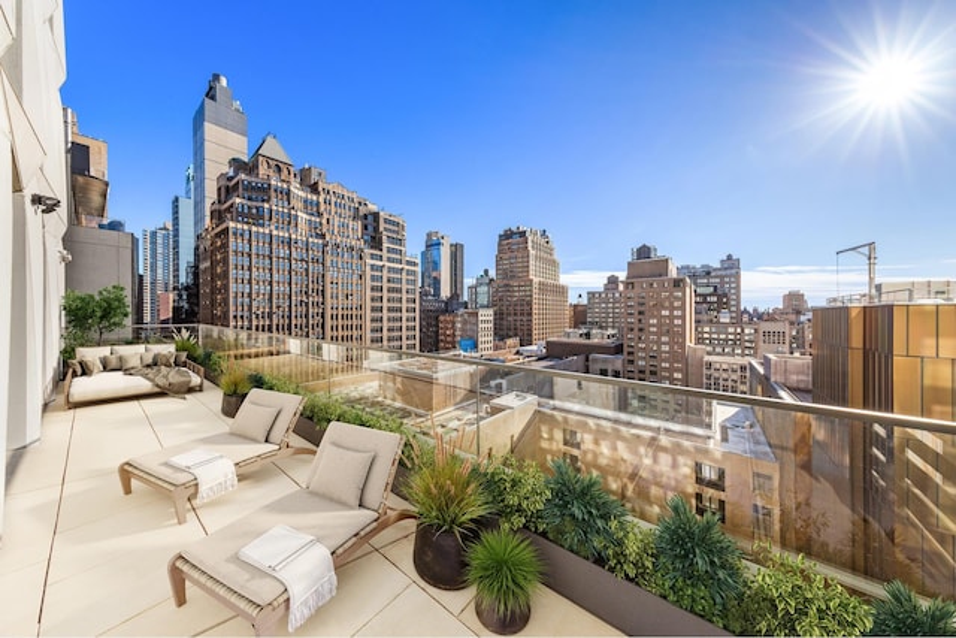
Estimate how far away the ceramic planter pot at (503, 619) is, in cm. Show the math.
Endpoints: (474, 610), (530, 617)
Actual size ≈ 30.6 cm
Size in pixels = √((530 - 474)² + (617 - 610)²) = 56 px
Focal length ≈ 360 px
Distance = focal length × actual size / size in pixels = 360 × 30.6 / 56 = 196.7 cm
